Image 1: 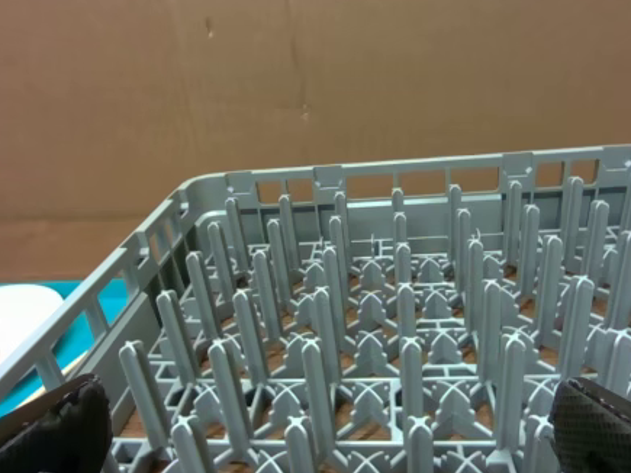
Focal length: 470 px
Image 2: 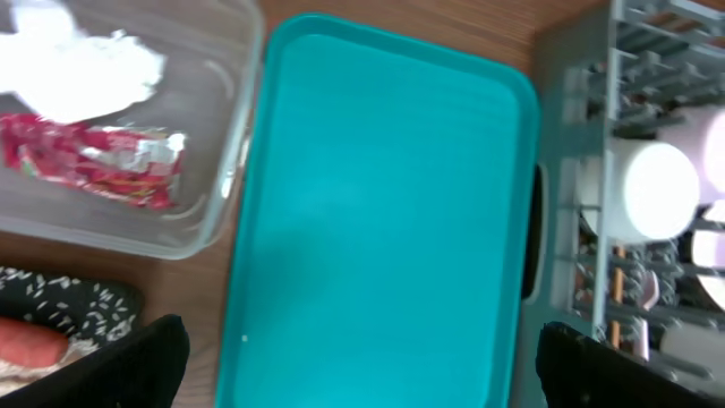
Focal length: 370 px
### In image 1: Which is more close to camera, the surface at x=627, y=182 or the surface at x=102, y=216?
the surface at x=627, y=182

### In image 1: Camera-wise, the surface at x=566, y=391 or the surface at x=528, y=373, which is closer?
the surface at x=566, y=391

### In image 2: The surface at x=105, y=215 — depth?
about 12.2 in

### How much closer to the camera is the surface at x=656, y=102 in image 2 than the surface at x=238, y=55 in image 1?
4.5 in

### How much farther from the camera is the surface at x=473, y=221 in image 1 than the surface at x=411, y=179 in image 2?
2.9 in

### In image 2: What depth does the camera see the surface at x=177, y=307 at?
about 12.9 in

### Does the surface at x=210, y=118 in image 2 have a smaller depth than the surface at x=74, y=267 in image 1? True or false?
true

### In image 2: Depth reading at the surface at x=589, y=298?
about 13.5 in

